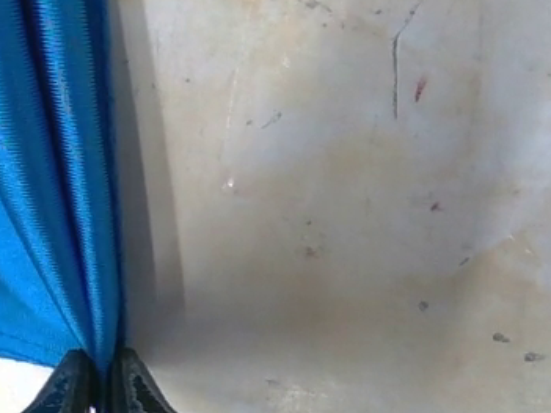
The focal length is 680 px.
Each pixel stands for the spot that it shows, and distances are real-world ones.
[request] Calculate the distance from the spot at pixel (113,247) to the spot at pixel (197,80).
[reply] Approx. 3.6 centimeters.
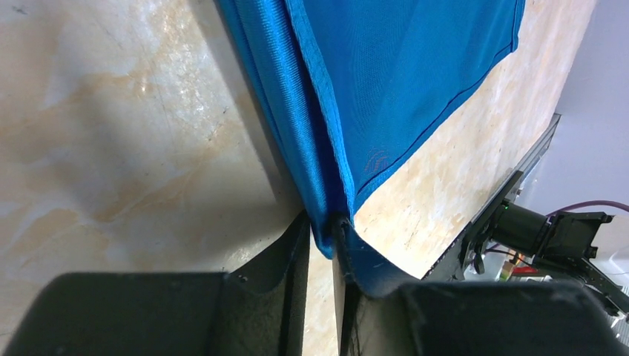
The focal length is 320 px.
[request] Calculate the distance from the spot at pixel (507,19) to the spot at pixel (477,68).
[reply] Approx. 4.6 centimeters.
